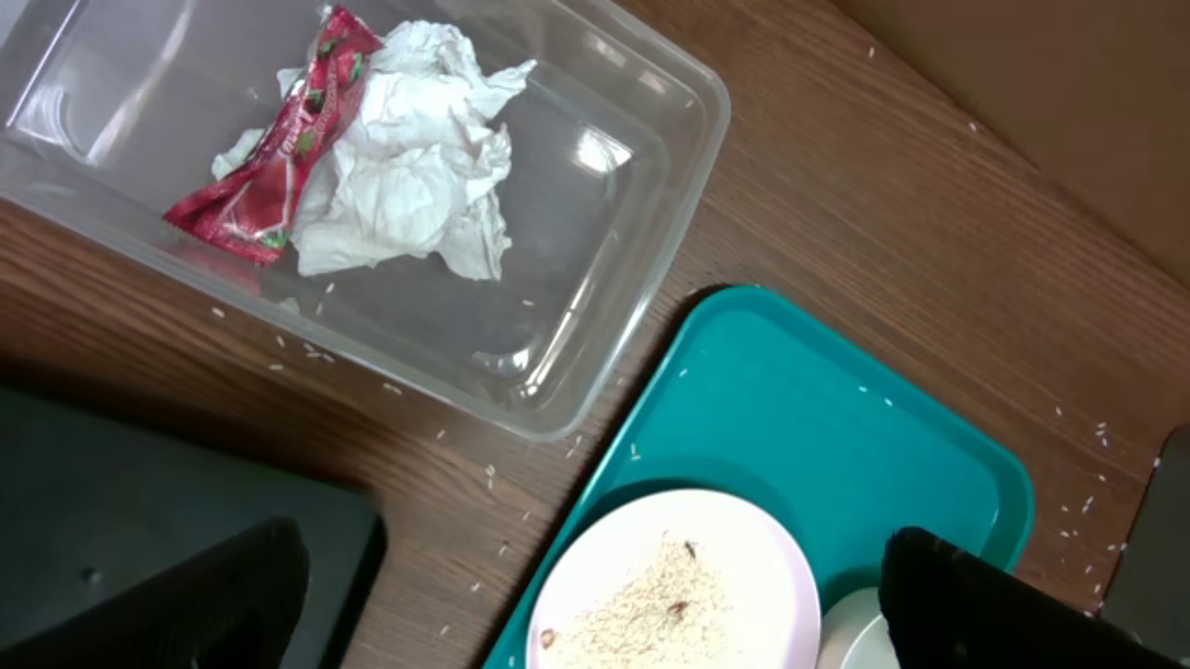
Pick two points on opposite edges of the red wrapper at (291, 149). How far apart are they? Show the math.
True size ≈ 12.9 cm
Opposite edges: (214, 244), (380, 41)
Apparent size = √((380 − 214)² + (244 − 41)²) = 262 px
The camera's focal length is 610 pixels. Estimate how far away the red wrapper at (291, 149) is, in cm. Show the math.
Distance from the camera = focal length × true size ÷ apparent size = 610 × 12.9 ÷ 262 = 30.0 cm
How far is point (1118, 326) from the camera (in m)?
0.464
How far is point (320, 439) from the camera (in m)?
0.336
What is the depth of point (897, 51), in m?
0.411
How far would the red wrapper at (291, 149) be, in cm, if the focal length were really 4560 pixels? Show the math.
Distance from the camera = focal length × true size ÷ apparent size = 4560 × 12.9 ÷ 262 = 224.5 cm
